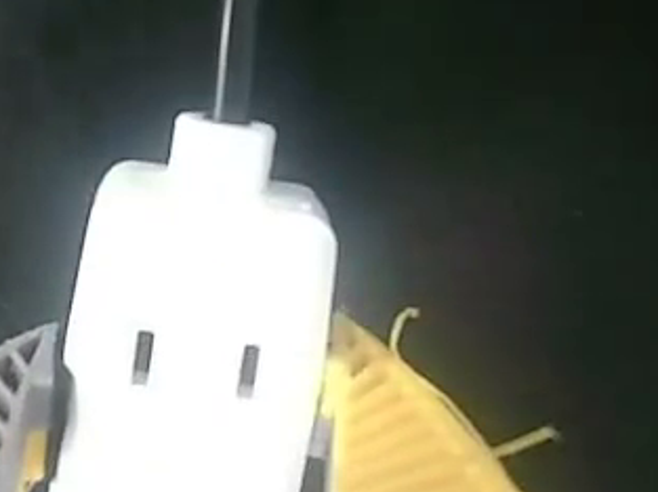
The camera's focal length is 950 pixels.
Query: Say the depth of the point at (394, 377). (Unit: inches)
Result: 4.7 in
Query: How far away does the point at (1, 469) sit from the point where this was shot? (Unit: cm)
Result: 9.7 cm
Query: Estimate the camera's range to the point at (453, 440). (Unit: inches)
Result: 4.2 in
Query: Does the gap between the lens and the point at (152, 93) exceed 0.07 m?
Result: Yes
